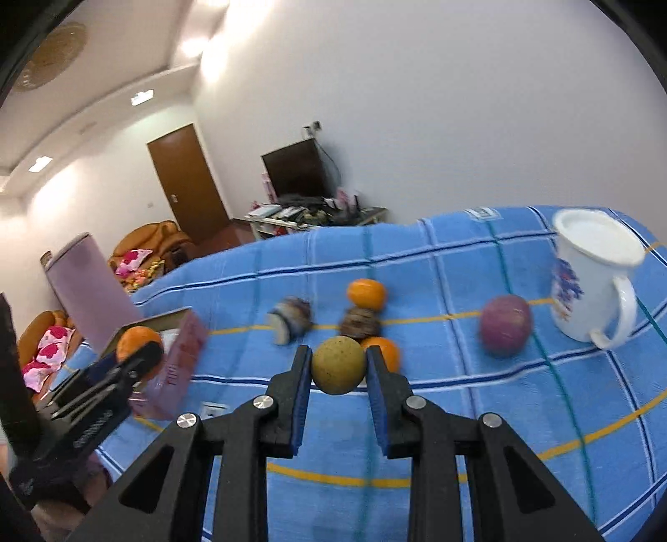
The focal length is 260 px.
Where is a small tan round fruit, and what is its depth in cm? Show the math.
Position in the image: (339, 360)
Endpoints: (338, 335), (338, 394)
Size in pixels = 394 - 335 = 59 px
Real size ~ 2.6 cm
Distance = focal length * real size / size in pixels = 260 * 2.6 / 59 = 11.5 cm
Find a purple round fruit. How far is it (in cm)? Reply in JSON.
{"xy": [505, 322], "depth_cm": 16.3}
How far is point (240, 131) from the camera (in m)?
2.35
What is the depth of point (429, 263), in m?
0.27
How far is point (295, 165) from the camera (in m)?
1.76
